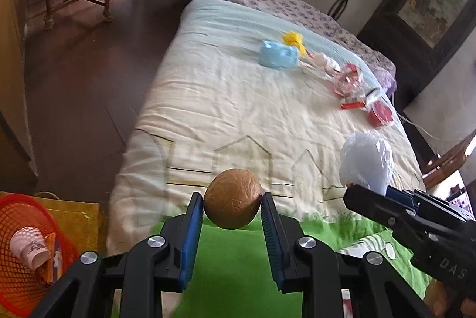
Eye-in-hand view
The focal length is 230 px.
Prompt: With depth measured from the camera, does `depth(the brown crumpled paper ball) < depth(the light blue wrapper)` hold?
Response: yes

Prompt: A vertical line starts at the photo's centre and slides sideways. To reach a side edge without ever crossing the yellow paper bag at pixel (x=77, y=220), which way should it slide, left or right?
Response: right

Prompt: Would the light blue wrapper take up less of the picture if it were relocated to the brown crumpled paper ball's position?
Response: no

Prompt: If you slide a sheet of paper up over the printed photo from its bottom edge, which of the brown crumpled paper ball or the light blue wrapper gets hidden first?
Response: the brown crumpled paper ball

